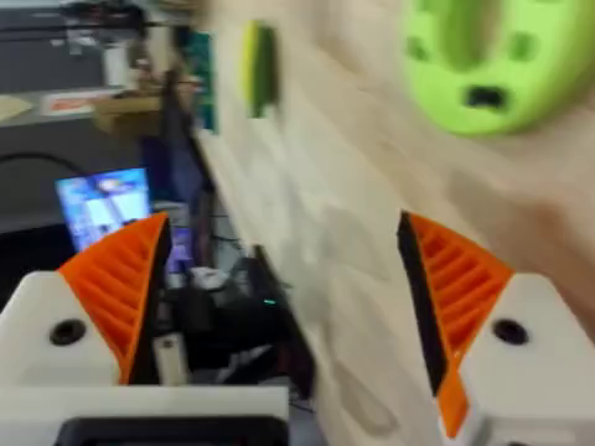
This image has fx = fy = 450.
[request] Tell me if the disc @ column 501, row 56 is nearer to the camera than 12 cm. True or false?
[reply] False
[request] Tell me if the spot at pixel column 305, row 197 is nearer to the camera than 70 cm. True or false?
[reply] True
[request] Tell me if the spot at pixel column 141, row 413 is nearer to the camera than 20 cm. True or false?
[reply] True
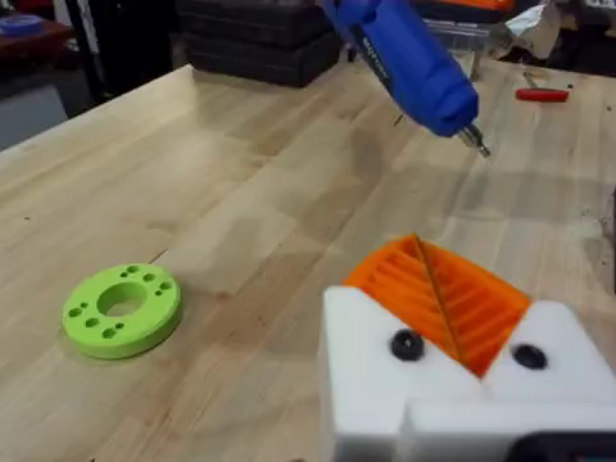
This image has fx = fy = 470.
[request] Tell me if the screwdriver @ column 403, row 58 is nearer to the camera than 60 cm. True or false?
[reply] True
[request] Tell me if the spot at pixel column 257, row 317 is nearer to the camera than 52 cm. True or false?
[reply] True
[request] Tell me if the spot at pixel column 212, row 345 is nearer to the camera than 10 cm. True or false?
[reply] False
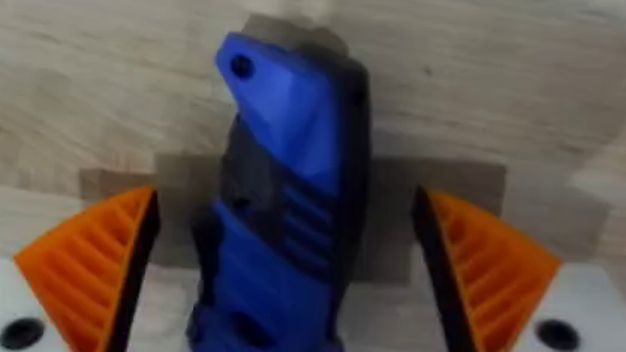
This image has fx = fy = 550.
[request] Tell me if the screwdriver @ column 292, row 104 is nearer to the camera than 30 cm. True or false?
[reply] True
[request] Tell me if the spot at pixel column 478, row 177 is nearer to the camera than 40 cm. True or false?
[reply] True
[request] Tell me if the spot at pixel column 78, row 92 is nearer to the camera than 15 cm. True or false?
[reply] False
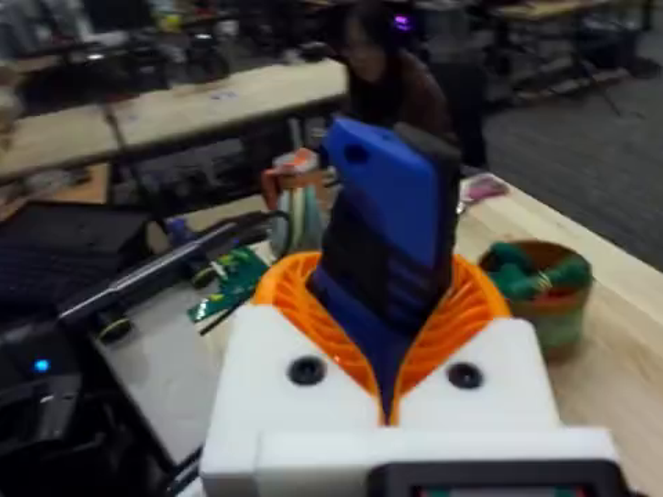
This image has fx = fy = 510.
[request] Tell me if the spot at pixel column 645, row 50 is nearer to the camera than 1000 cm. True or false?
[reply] True
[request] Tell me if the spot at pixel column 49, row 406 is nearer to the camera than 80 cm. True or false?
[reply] True
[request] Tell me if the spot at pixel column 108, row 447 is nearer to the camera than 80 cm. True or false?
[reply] True
